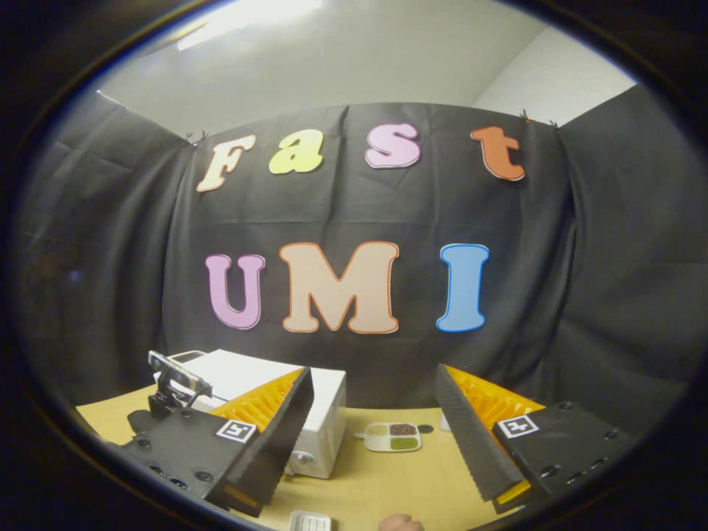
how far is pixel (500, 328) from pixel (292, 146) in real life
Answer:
The distance is about 106.3 centimetres.
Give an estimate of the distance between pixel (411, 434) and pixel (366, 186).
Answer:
I get 88.6 centimetres.
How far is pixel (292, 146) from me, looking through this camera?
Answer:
Estimated at 81.1 centimetres.
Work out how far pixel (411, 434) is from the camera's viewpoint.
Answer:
I'd estimate 49.8 centimetres.
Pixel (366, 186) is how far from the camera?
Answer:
74.1 centimetres, roughly.
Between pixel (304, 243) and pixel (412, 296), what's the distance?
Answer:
The distance is about 38.7 centimetres.
